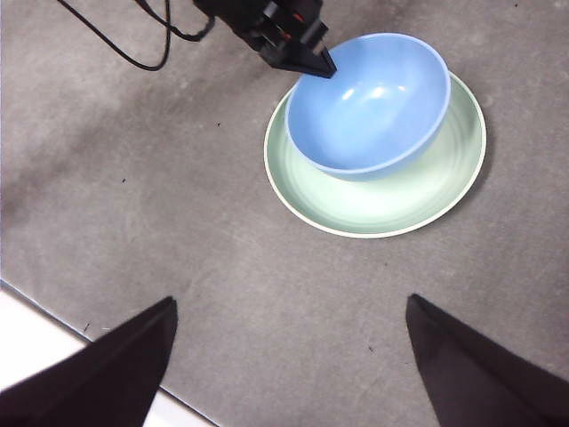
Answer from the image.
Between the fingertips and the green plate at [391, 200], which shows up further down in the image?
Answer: The fingertips are further down in the image.
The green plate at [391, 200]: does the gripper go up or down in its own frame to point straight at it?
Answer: It's down.
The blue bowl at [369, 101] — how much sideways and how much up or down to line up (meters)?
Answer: I'd say 0.076 m right and 0.031 m up.
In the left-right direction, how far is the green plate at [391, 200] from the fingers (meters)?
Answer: Maybe 0.090 m right.
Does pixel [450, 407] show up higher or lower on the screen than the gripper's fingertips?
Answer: In the 2D image, pixel [450, 407] appears lower than the gripper's fingertips.
